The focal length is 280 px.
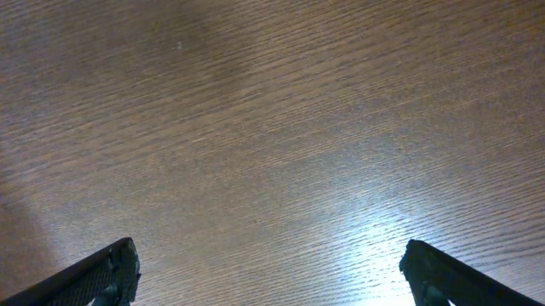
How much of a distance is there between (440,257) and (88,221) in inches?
8.35

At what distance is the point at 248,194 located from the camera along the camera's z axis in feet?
0.631

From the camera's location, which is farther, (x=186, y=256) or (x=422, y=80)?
(x=186, y=256)

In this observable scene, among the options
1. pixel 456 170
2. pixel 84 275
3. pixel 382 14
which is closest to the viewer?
pixel 84 275

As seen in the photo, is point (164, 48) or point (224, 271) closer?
point (164, 48)

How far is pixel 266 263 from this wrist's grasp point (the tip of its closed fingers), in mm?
119

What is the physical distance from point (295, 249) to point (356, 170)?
7.3 centimetres

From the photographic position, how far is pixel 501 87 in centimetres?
18.2

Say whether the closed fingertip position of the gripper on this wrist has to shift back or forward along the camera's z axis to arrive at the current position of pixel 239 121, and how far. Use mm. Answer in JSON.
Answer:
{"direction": "forward", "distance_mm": 87}

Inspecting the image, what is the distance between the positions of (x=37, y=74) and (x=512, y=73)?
0.306 m

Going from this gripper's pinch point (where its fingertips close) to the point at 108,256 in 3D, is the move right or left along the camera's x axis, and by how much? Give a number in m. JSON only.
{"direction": "left", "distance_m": 0.046}

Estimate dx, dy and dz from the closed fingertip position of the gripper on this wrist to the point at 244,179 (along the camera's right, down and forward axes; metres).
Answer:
(-0.017, -0.016, 0.095)

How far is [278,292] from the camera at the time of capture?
0.209m

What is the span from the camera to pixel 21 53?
17.0 centimetres

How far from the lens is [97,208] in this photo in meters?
0.191

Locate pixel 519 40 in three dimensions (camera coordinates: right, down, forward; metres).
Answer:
(0.160, -0.072, 0.176)

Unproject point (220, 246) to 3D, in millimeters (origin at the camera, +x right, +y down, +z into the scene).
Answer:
(-36, 68, 200)

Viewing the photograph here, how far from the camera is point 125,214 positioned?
0.193 metres

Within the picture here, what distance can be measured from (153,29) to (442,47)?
18.2 cm

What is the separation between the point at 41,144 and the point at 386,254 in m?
0.253

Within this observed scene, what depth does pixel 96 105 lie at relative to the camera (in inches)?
6.97

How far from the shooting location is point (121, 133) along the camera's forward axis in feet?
0.595

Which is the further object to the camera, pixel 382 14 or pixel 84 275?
pixel 382 14

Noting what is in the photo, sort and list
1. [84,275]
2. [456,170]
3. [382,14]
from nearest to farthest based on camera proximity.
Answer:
[84,275] → [382,14] → [456,170]

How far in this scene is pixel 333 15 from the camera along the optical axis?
0.558 feet

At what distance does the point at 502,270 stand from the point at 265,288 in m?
0.183

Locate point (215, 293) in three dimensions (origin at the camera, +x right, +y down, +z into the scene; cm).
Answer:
(-4.1, 10.7, 20.8)
